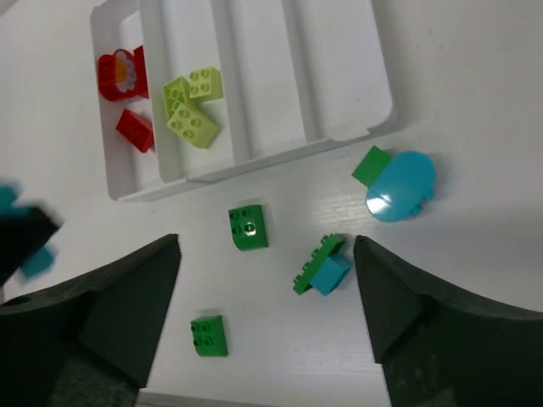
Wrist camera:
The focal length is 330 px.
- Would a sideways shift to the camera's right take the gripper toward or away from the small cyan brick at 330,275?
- Toward
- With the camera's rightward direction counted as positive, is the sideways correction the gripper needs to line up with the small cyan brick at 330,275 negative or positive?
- Positive
